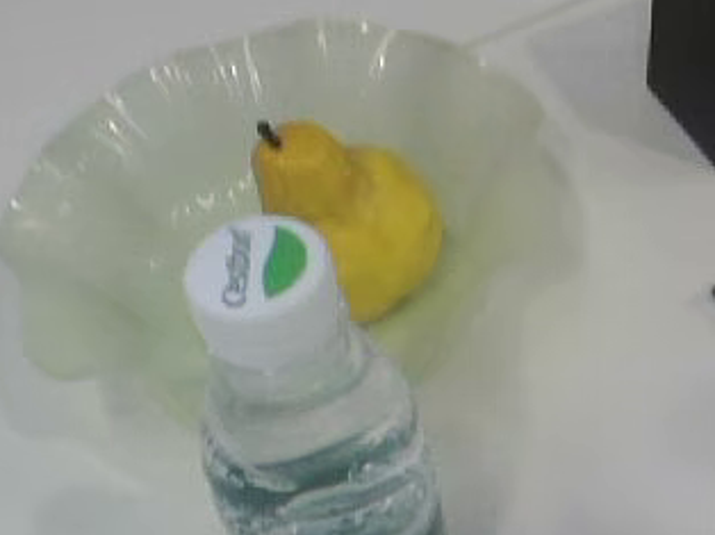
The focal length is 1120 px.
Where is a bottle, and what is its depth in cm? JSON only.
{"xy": [319, 472], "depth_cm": 26.4}
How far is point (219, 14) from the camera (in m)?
0.598
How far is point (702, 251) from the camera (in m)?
0.455
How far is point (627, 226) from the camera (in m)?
0.470
